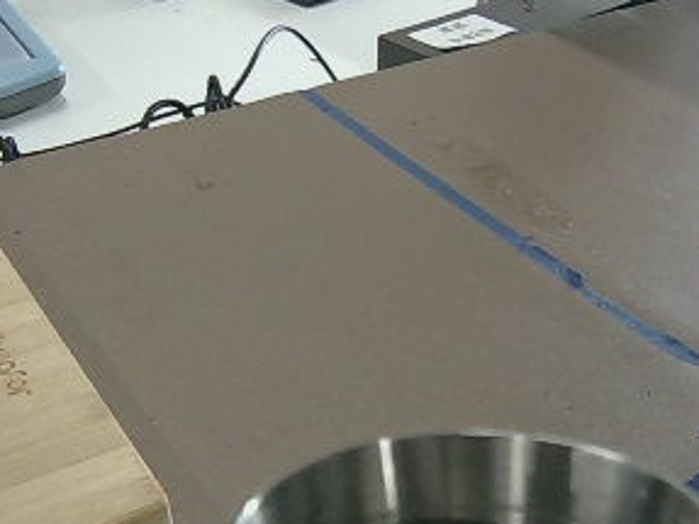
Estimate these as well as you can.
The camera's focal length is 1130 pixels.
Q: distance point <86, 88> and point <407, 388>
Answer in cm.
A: 61.2 cm
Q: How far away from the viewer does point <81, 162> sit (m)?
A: 0.654 m
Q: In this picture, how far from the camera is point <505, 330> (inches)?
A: 20.3 in
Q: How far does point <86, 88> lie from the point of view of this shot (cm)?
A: 99.8 cm
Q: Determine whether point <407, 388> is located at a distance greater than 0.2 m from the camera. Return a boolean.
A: True
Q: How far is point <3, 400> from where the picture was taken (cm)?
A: 44.4 cm
